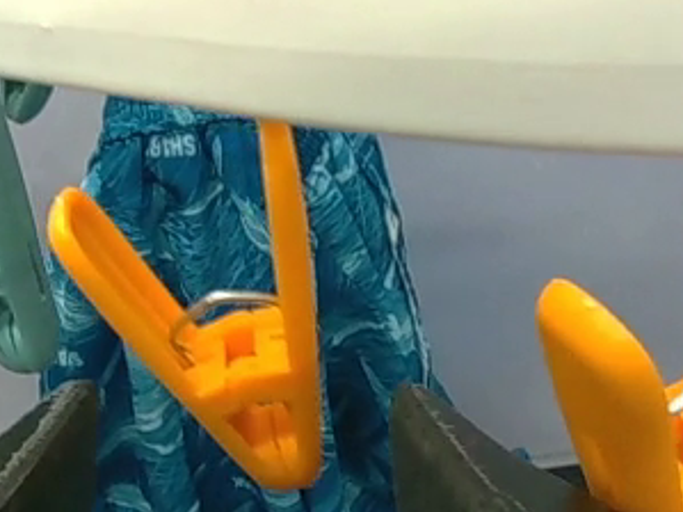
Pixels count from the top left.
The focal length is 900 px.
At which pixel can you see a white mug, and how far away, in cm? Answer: Not visible
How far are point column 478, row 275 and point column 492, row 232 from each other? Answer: Around 3.2 centimetres
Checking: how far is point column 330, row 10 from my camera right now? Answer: Around 8.8 centimetres
